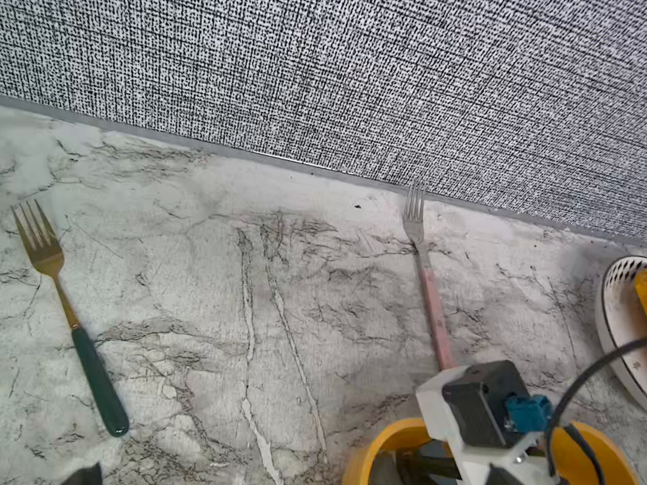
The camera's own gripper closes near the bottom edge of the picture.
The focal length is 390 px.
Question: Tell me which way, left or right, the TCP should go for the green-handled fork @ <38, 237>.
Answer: The green-handled fork @ <38, 237>? left.

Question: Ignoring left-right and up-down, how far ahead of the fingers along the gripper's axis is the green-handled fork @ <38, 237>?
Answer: 23.0cm or so.

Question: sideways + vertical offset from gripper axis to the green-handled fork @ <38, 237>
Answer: It's 20.0cm to the left and 3.5cm down.

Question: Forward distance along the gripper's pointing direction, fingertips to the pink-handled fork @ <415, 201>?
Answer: Roughly 36.7cm.

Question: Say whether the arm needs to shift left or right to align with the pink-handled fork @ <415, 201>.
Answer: Right, no doubt.

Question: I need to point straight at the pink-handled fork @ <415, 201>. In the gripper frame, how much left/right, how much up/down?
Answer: It's 15.3cm to the right and 5.1cm down.

